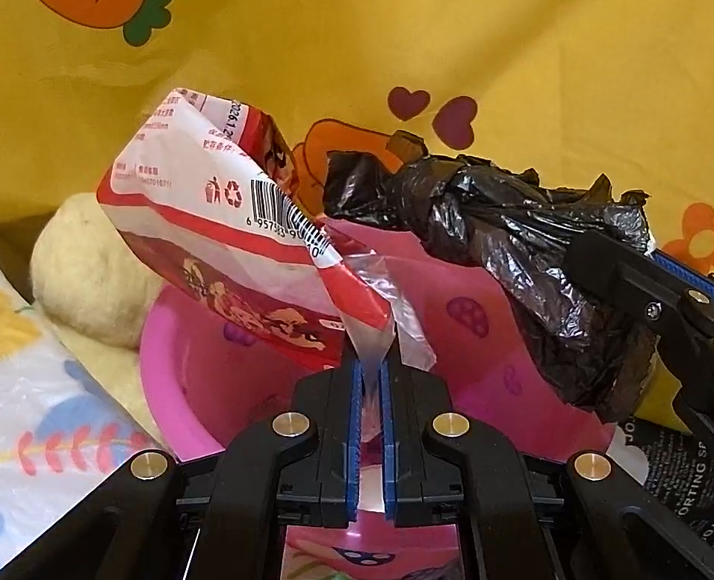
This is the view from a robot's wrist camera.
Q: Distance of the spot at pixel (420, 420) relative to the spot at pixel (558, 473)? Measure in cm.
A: About 2.9 cm
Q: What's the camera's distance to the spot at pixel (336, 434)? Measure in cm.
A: About 8.3 cm
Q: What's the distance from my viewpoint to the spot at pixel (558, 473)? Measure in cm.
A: About 7.3 cm
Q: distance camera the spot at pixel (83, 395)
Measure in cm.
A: About 23.4 cm
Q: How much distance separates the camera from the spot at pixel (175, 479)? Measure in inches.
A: About 2.8 in
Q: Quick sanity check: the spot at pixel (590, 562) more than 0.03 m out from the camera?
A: Yes
